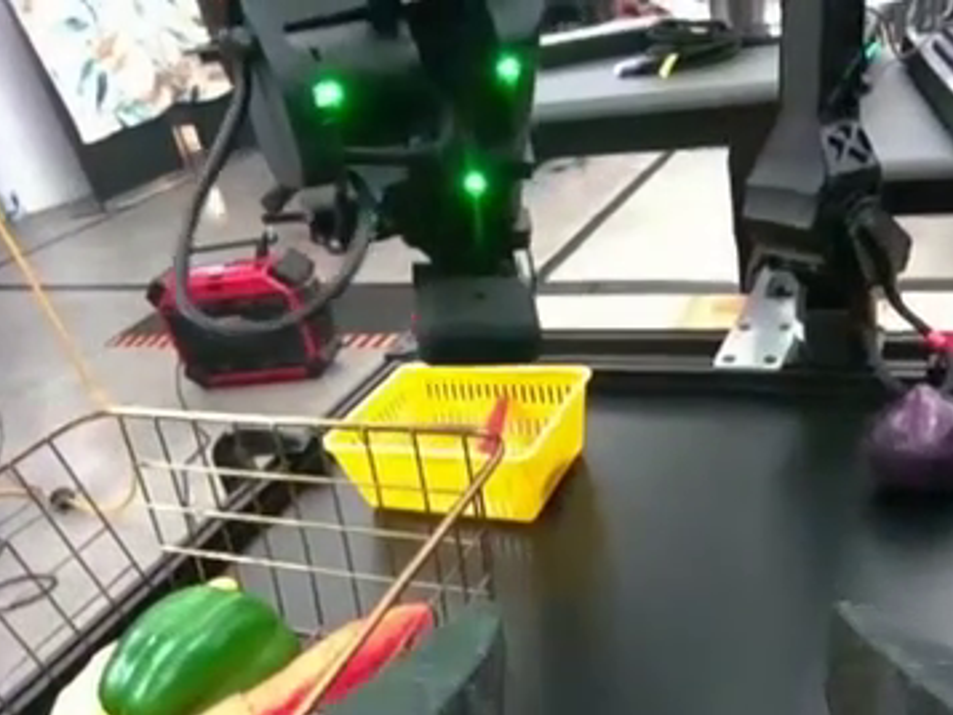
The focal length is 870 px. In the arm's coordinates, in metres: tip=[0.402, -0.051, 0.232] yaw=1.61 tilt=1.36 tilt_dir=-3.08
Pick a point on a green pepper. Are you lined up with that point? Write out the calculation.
Green pepper: pixel (212, 641)
Spot straight below the gripper: below the image
Offset right in the image ≈ -0.205 m
Offset up in the image ≈ 0.212 m
Image right, in the arm's axes = (cos(yaw), sin(yaw)) = (cos(1.61), sin(1.61)) = (-0.039, 0.999)
Image up, in the arm's axes = (-sin(yaw), cos(yaw)) = (-0.999, -0.039)
Move = offset right * image right + offset up * image up = -0.205 * (-0.039, 0.999) + 0.212 * (-0.999, -0.039) = (-0.204, -0.213) m
Goal = tip + move = (0.402, -0.051) + (-0.204, -0.213) = (0.198, -0.264) m
Length of the move = sqrt((-0.204)^2 + (-0.213)^2) = 0.295 m
Lined up (within 0.02 m)? 0.295 >= 0.02, so no
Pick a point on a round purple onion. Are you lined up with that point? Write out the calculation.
Round purple onion: pixel (930, 441)
Spot straight below the gripper: below the image
Offset right in the image ≈ 0.155 m
Offset up in the image ≈ 0.334 m
Image right, in the arm's axes = (cos(yaw), sin(yaw)) = (cos(1.61), sin(1.61)) = (-0.039, 0.999)
Image up, in the arm's axes = (-sin(yaw), cos(yaw)) = (-0.999, -0.039)
Move = offset right * image right + offset up * image up = 0.155 * (-0.039, 0.999) + 0.334 * (-0.999, -0.039) = (-0.340, 0.142) m
Goal = tip + move = (0.402, -0.051) + (-0.340, 0.142) = (0.062, 0.091) m
Length of the move = sqrt((-0.340)^2 + 0.142^2) = 0.368 m
Lined up (within 0.02 m)? 0.368 >= 0.02, so no
